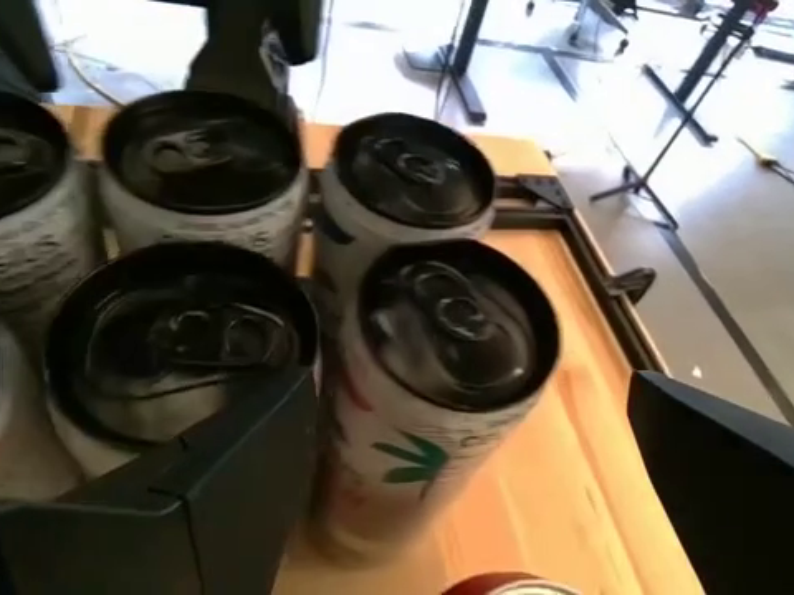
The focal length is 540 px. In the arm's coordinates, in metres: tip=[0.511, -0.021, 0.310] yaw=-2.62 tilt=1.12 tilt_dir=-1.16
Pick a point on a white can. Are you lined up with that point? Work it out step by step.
White can: at (450, 372)
Where the gripper would land if lowered vertically: (458, 438)
Gap right in the image ~ -0.004 m
Gap up in the image ~ 0.014 m
Image right, in the arm's axes = (cos(yaw), sin(yaw)) = (cos(-2.62), sin(-2.62)) = (-0.867, -0.498)
Image up, in the arm's axes = (-sin(yaw), cos(yaw)) = (0.498, -0.867)
Move = gap right * image right + gap up * image up = -0.004 * (-0.867, -0.498) + 0.014 * (0.498, -0.867) = (0.010, -0.010) m
Target = tip + move = (0.511, -0.021) + (0.010, -0.010) = (0.521, -0.031) m
Distance to move = sqrt(0.010**2 + (-0.010)**2) = 0.014 m
Lined up (within 0.02 m)? 0.014 < 0.02, so yes
